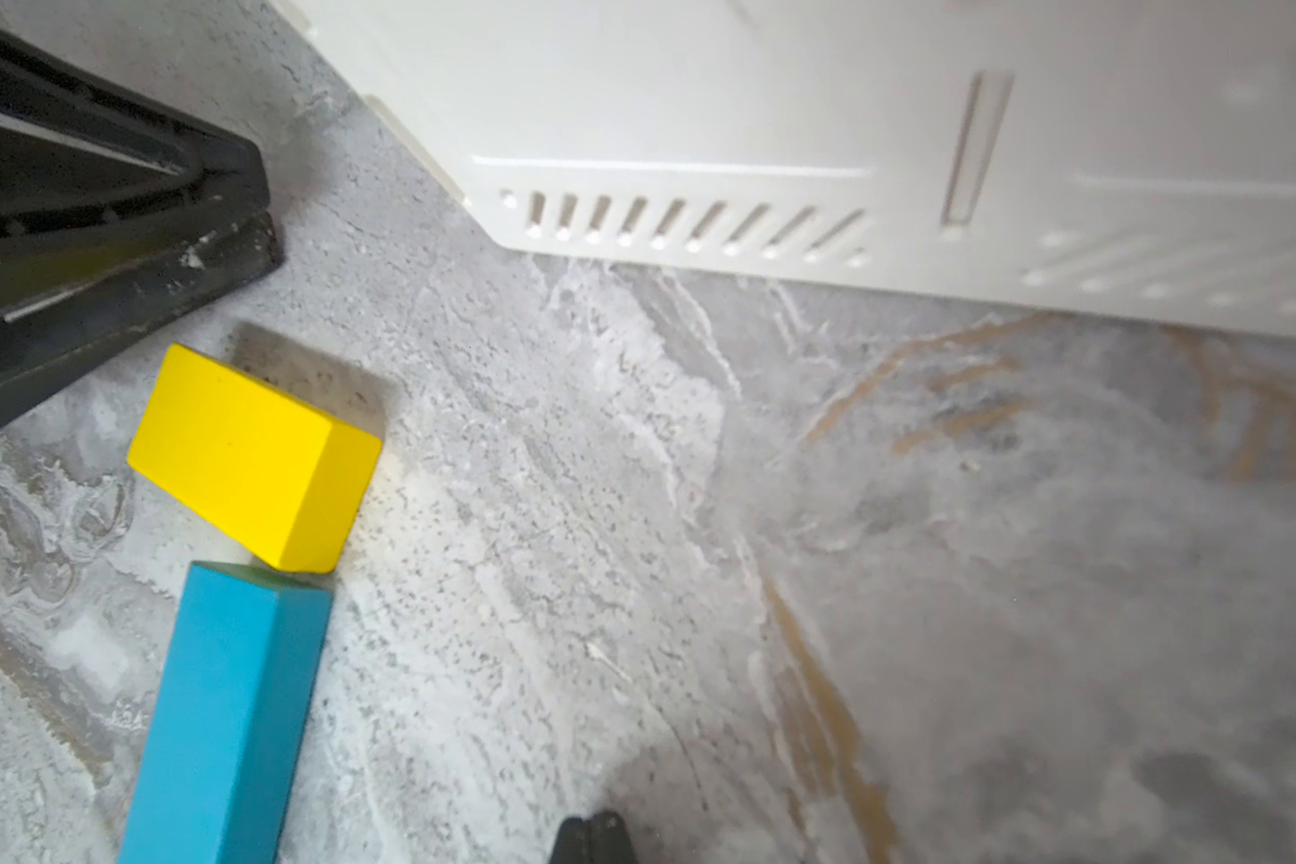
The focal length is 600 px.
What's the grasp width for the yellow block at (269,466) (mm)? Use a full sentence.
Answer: The real-world width of the yellow block at (269,466) is close to 30 mm.
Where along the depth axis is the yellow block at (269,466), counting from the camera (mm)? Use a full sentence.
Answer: The yellow block at (269,466) has a depth from the camera of 123 mm.
